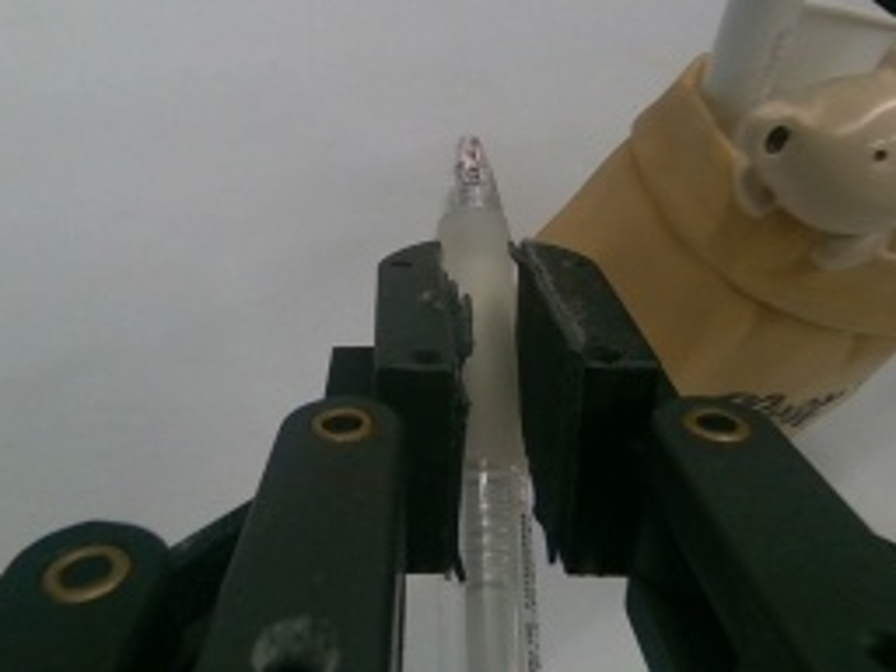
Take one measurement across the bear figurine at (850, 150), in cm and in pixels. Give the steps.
True size ≈ 2.9 cm
Endpoints: (820, 80), (889, 237)
Apparent size = sqrt((889 - 820)^2 + (237 - 80)^2) = 171 px
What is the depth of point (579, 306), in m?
0.089
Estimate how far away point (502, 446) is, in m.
0.088
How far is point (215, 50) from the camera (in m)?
0.245
